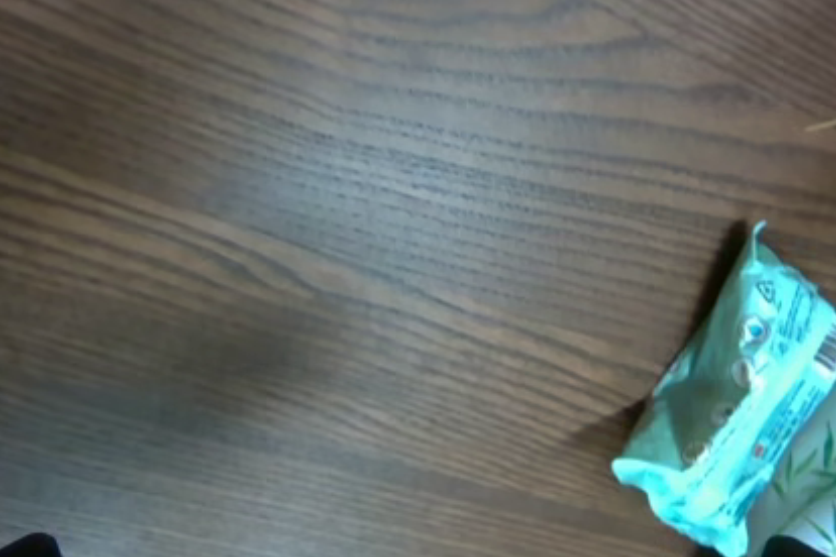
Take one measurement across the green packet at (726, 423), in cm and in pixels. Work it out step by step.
True size ≈ 11.7 cm
Endpoints: (670, 523), (807, 281)
Apparent size = √((807 − 670)² + (523 − 281)²) = 278 px
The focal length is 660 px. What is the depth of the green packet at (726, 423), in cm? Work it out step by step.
Depth = focal length × true size / apparent size = 660 × 11.7 / 278 = 27.8 cm
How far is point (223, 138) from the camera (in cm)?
22.6
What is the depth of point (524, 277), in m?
0.26
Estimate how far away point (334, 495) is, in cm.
26.6
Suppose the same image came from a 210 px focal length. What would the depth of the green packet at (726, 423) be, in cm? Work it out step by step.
Depth = focal length × true size / apparent size = 210 × 11.7 / 278 = 8.8 cm
